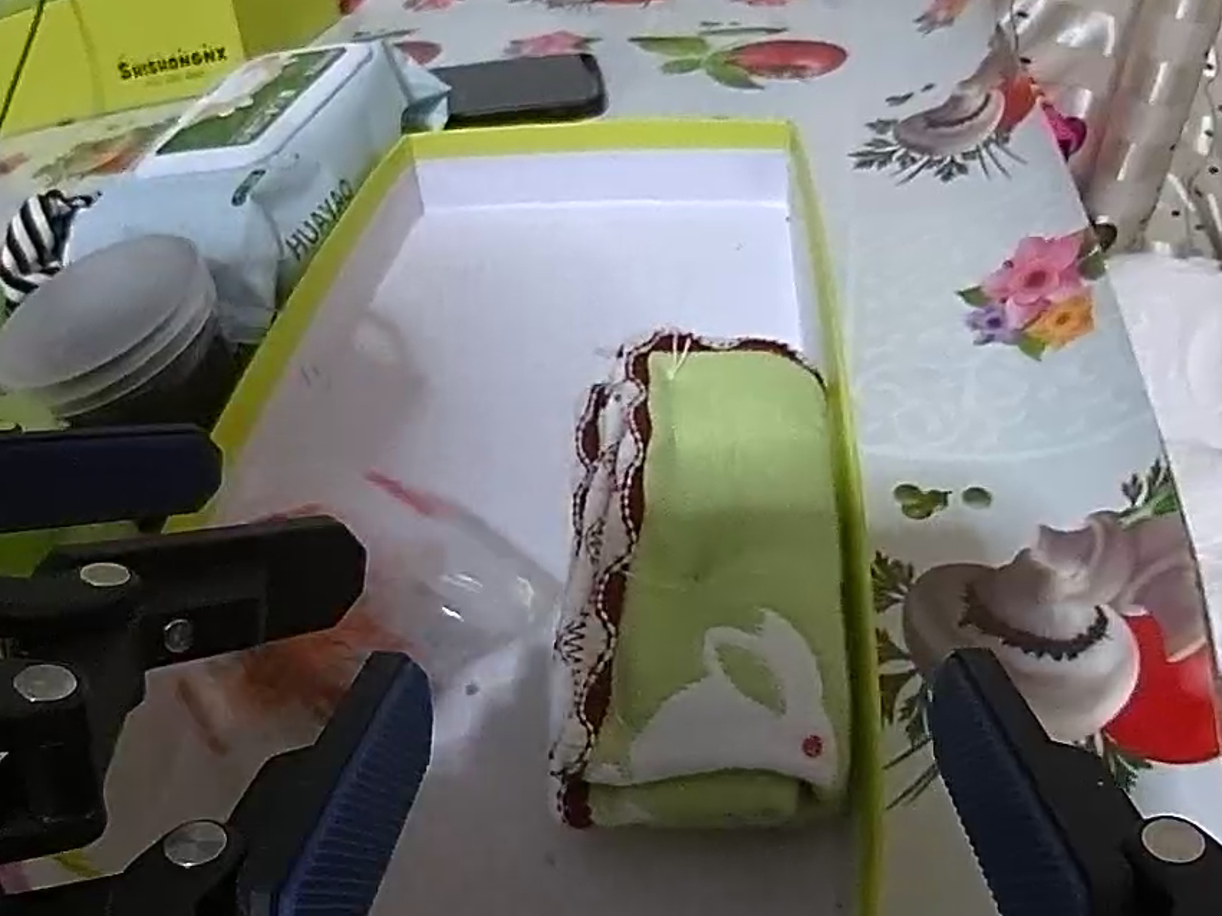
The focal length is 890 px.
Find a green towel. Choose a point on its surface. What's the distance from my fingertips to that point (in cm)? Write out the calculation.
Where the fingertips would meet: at (682, 675), depth: about 12.9 cm
Green towel: at (705, 619), depth: about 15.3 cm
Forward = object depth - fingertip depth = 15.3 - 12.9 = 2.4 cm
Right of the fingertips: about 0.4 cm
Down from the fingertips: about -0.4 cm
Distance = sqrt(forward^2 + right^2 + down^2) = sqrt(2.4^2 + 0.4^2 + (-0.4)^2) = 2.5 cm
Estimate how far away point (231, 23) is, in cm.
45.9
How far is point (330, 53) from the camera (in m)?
0.310
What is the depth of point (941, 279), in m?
0.290
